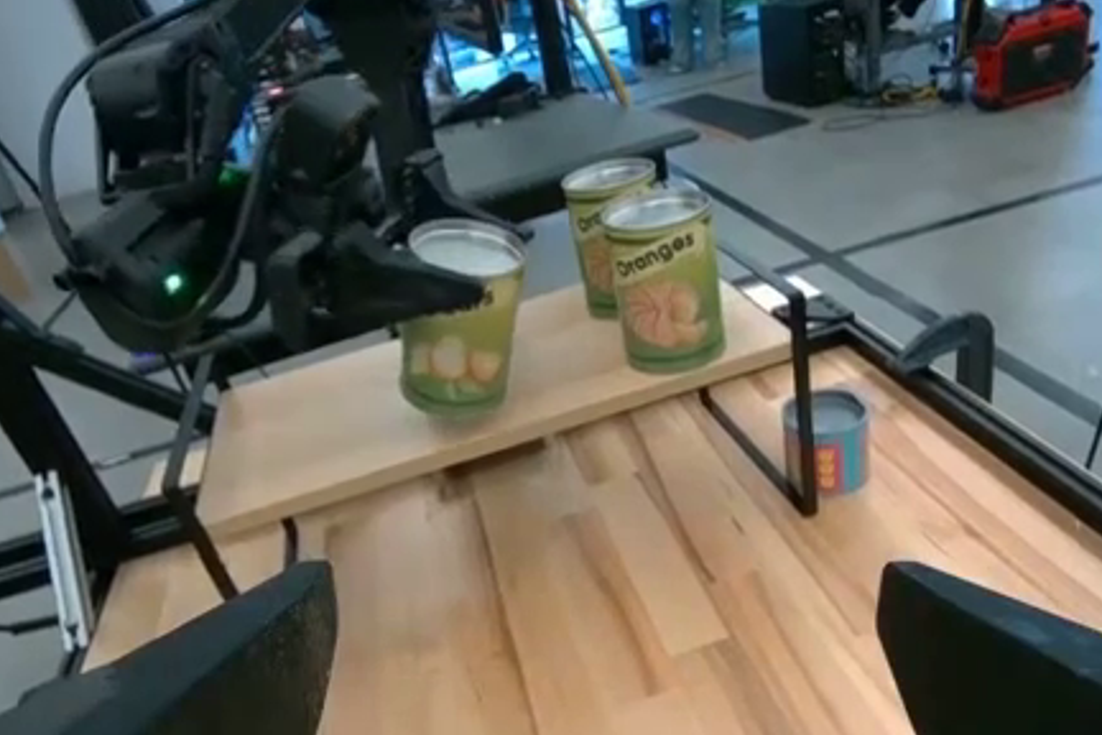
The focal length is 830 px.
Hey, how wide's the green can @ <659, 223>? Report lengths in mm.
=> 64 millimetres
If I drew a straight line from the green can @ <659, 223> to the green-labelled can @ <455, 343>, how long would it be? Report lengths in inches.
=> 5.5 inches
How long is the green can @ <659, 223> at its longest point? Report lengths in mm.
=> 111 millimetres
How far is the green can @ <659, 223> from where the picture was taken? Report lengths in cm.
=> 48.9 centimetres
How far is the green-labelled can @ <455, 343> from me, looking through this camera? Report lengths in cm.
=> 50.3 centimetres
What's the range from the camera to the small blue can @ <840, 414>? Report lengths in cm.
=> 61.5 centimetres
